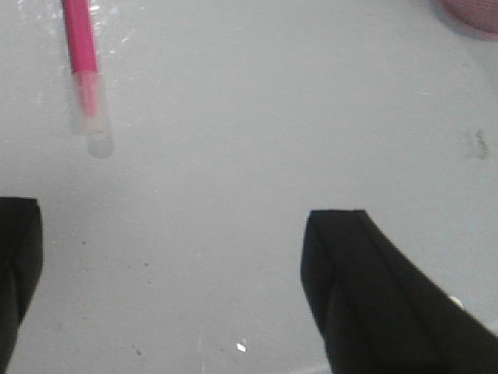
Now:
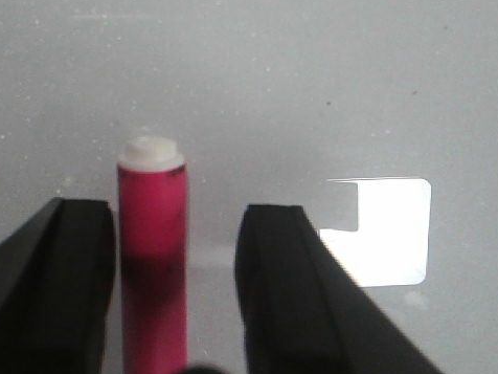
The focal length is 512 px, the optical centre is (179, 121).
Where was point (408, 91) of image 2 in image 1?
out of view
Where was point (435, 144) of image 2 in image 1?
out of view
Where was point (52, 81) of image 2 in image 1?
out of view
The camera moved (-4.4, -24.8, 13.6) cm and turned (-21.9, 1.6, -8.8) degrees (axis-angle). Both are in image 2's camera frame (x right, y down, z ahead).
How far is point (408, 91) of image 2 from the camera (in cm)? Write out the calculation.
Match in image 1: out of view, so can't triangulate
Estimated depth: about 12.7 cm
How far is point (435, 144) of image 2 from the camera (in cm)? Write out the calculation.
Match in image 1: out of view, so can't triangulate
Estimated depth: about 12.9 cm
